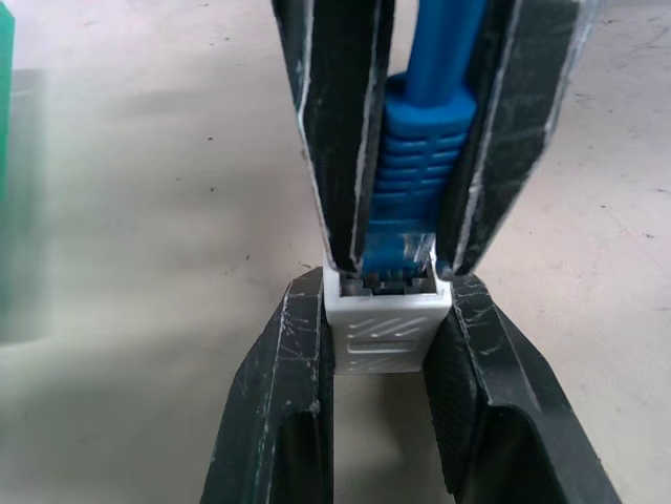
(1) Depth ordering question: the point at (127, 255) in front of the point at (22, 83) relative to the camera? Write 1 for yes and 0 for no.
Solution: 1
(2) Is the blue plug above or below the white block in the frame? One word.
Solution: Above
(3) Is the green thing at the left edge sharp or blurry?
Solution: Somewhat blurry
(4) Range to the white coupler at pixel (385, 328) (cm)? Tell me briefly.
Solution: It's about 7.6 cm away.
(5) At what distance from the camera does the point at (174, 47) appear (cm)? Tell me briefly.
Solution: Around 18.1 cm.
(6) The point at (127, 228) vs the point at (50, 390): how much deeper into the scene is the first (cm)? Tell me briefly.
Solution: 2.6 cm behind.
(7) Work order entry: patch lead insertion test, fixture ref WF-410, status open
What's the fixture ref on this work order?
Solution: The fixture ref is WF-410.
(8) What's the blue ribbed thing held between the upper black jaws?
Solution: A network cable plug
